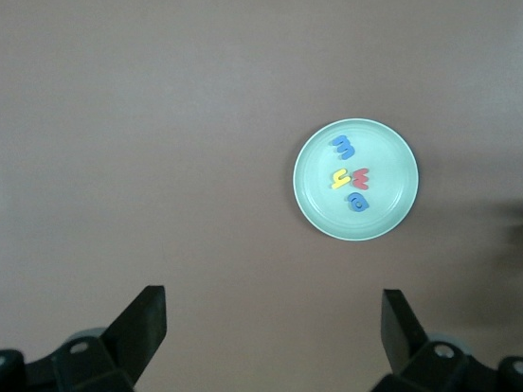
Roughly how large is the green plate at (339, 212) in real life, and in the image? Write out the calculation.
Actual span ~ 20.0 cm
Opposite edges: (311, 223), (399, 135)
Span in pixels = sqrt((399 - 311)**2 + (223 - 135)**2) = 124 px
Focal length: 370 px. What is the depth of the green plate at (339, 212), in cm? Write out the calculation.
Depth = focal length * actual span / span in pixels = 370 * 20.0 / 124 = 59.7 cm
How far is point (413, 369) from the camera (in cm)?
9.6
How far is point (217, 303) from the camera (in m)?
0.657
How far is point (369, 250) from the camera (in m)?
0.629
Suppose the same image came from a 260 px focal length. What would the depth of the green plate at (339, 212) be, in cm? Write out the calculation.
Depth = focal length * actual span / span in pixels = 260 * 20.0 / 124 = 41.9 cm
